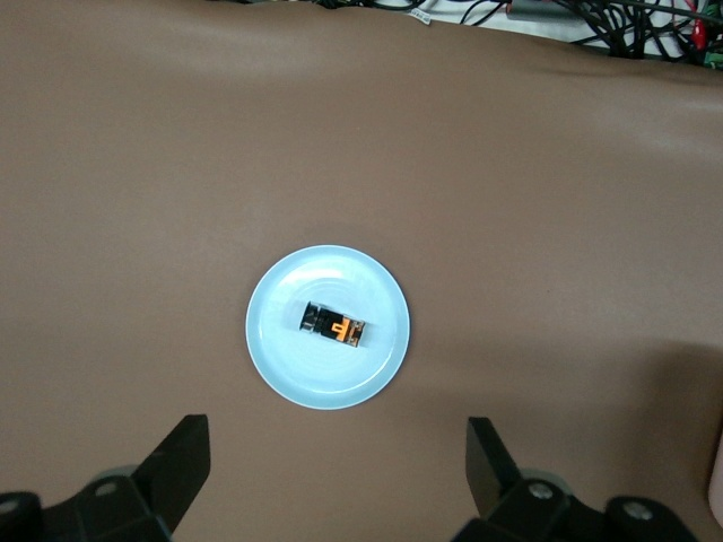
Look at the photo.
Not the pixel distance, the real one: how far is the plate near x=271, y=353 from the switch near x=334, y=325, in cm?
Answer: 9.1
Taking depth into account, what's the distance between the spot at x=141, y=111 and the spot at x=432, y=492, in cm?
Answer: 57.3
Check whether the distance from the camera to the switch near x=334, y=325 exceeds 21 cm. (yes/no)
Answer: Yes.
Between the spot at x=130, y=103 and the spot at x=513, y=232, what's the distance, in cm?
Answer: 49.0
